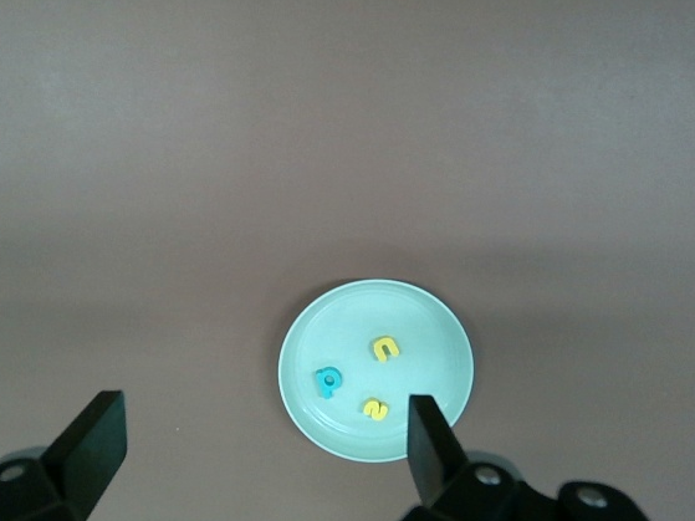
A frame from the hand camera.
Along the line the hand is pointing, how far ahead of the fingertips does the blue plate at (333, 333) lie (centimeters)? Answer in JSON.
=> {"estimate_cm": 32.9}
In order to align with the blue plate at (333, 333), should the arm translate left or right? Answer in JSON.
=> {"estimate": "right"}
